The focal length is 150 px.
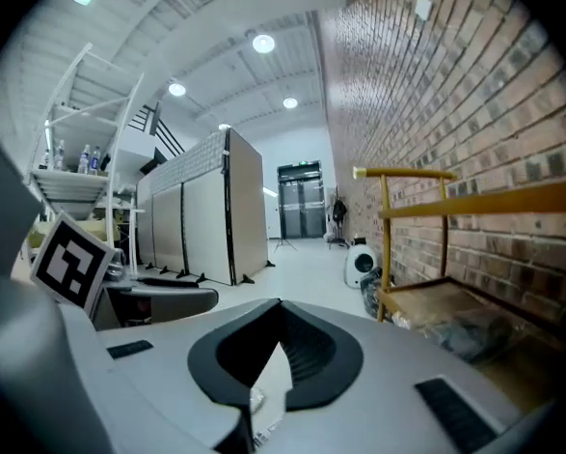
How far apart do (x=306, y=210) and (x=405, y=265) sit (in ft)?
15.632

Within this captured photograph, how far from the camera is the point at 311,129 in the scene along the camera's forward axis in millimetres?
5055

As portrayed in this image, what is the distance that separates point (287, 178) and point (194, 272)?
4814mm

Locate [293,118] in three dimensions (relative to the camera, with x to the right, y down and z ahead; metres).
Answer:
(0.444, -4.509, 5.204)

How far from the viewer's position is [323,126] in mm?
4903

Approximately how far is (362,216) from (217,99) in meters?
6.277

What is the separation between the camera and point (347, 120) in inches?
72.61

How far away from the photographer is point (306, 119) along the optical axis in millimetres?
5069

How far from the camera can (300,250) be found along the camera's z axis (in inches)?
131.03

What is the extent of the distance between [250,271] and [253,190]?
1.051 metres

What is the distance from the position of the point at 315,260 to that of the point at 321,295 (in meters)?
1.219

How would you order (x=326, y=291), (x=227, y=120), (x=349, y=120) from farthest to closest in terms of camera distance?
1. (x=227, y=120)
2. (x=349, y=120)
3. (x=326, y=291)

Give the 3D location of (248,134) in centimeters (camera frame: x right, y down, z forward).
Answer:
(-155.7, -414.3, 580.0)

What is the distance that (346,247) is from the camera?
329.5cm

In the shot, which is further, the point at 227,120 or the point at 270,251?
the point at 227,120

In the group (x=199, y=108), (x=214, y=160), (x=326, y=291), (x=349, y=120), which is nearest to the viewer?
(x=326, y=291)

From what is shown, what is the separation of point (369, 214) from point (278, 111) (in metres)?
6.190

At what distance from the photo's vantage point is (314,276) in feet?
5.459

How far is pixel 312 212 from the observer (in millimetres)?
5373

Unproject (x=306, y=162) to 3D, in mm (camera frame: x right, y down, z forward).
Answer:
(878, -2436, 5211)

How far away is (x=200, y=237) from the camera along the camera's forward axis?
5.229 ft

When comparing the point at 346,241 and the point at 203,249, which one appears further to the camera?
the point at 346,241

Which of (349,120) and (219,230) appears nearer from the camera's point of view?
(219,230)
